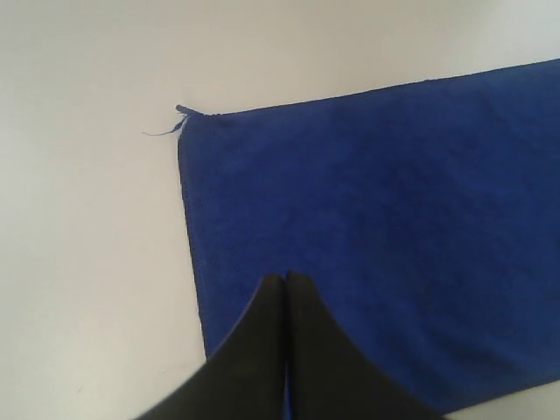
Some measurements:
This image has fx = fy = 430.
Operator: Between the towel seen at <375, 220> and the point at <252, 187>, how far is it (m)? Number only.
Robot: 0.112
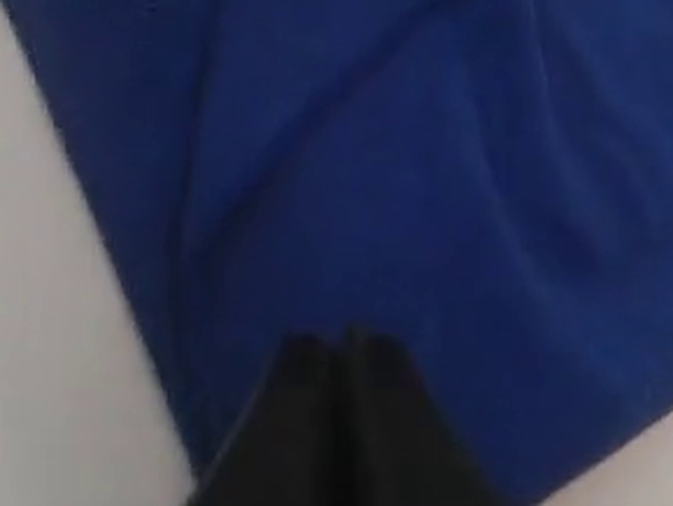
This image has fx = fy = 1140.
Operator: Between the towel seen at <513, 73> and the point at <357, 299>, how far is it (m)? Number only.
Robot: 0.093
